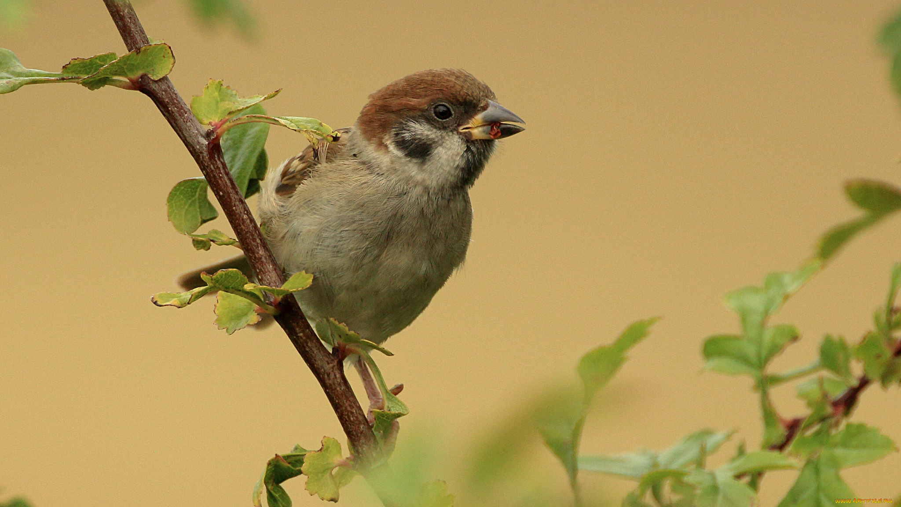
From the serrated leaf near (291, 123) to the point at (356, 428) it is 73 mm.
From the point at (830, 368) to the point at (112, 72) it is 172 mm.
Measured from the camera, the point at (830, 368) is 278 mm away.
